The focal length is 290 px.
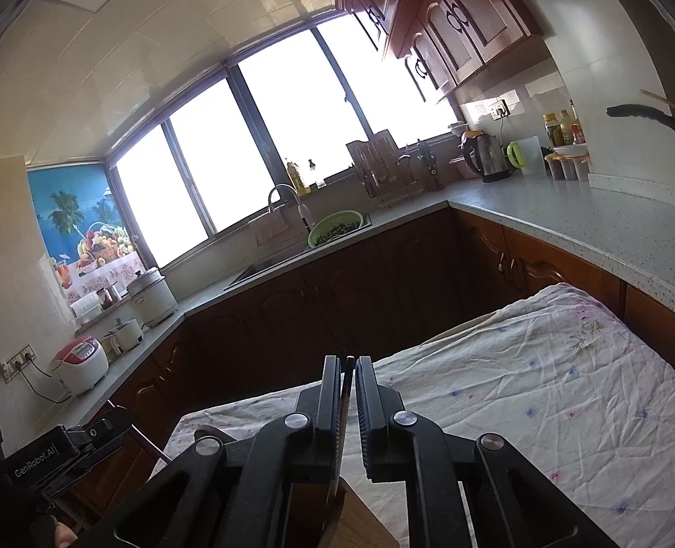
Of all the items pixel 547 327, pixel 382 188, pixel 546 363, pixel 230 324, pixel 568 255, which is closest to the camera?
pixel 546 363

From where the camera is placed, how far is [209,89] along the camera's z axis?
169.2cm

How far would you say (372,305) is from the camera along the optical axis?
1.304 metres

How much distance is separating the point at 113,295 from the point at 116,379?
3.084 ft

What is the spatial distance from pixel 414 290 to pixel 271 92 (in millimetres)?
1646

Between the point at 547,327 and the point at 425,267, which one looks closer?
the point at 547,327

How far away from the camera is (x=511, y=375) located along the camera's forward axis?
28.4cm

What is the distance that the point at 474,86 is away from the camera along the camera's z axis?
1.060 meters

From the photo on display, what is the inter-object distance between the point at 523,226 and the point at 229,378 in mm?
1585

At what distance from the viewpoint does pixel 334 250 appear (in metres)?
1.236

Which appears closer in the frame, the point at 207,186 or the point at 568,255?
the point at 568,255

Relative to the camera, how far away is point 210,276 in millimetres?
1936

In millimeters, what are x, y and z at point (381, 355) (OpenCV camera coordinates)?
(221, 408, 1387)

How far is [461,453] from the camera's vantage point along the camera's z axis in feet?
0.198

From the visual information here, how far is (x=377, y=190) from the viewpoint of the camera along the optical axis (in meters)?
1.514

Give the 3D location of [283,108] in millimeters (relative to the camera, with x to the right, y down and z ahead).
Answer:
(-373, -1156, 1735)

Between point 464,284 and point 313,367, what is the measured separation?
86.1 cm

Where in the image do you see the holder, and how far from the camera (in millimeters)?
(358, 533), 112 millimeters
